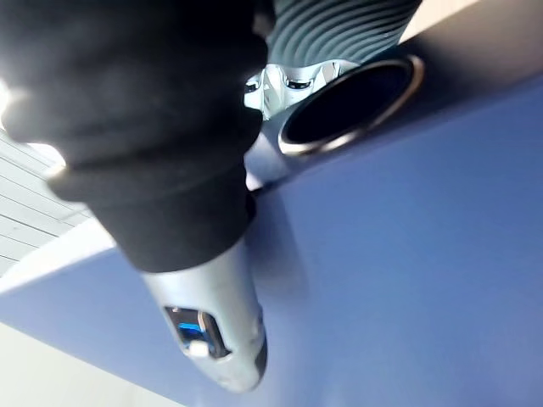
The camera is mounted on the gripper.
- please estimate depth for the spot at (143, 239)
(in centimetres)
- 7.2 centimetres.
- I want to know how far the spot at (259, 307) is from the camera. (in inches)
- 3.7 inches.
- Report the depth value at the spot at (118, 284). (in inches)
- 5.7 inches.
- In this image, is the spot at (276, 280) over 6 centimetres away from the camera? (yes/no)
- Yes.
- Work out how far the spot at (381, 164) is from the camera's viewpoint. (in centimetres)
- 7.9 centimetres.
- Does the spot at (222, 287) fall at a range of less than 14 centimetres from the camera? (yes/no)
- Yes.
